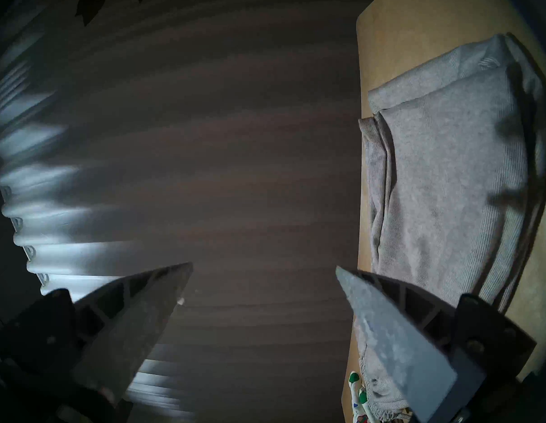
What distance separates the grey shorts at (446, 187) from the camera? 7.5in.
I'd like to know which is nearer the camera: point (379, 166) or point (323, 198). Point (379, 166).
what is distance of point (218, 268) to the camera 43.9in.
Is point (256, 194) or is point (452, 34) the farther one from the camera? Point (256, 194).
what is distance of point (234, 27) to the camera 28.3in.
